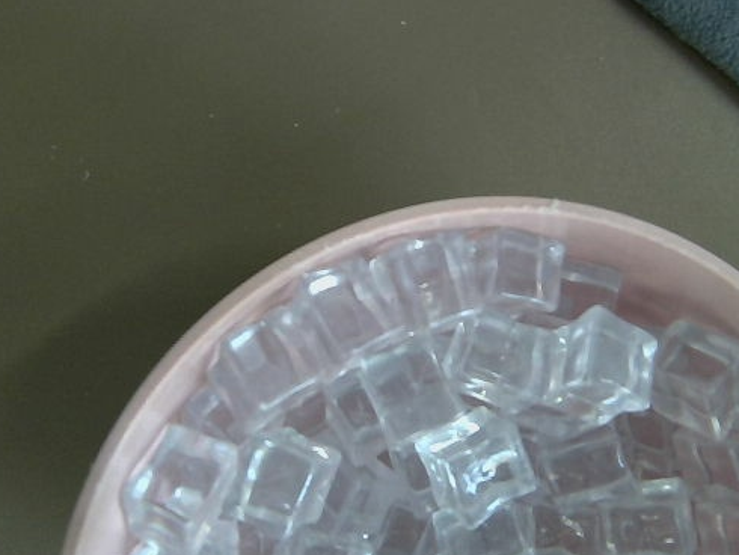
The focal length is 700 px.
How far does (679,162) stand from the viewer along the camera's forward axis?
0.262 metres

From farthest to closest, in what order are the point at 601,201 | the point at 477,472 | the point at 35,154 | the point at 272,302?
the point at 601,201, the point at 35,154, the point at 477,472, the point at 272,302

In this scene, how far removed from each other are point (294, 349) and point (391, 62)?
12.1 cm

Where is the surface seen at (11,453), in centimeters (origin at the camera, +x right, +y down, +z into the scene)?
(-12.3, 6.0, 24.5)

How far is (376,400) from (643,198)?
14.0cm

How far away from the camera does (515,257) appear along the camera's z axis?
0.178 metres

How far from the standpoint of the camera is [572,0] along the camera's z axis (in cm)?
25.4

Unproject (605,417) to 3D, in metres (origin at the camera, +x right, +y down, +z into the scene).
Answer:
(0.066, 0.039, 0.196)

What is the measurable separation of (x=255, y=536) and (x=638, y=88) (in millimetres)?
205

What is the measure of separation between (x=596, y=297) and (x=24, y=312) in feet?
0.616

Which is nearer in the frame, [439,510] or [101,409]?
[439,510]

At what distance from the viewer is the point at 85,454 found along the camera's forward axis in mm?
248

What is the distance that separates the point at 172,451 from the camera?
18.1cm

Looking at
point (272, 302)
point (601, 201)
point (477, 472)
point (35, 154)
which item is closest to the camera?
point (272, 302)

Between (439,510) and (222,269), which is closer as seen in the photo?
(439,510)

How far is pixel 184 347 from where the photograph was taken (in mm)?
157

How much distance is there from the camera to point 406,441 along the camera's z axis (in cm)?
19.6

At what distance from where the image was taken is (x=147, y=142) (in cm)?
24.3

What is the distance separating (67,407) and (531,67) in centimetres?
20.6

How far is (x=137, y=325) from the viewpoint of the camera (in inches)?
9.76

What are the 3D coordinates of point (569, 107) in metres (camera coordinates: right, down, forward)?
(0.075, -0.064, 0.257)

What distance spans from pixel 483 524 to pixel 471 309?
0.231ft

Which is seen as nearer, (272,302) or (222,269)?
(272,302)
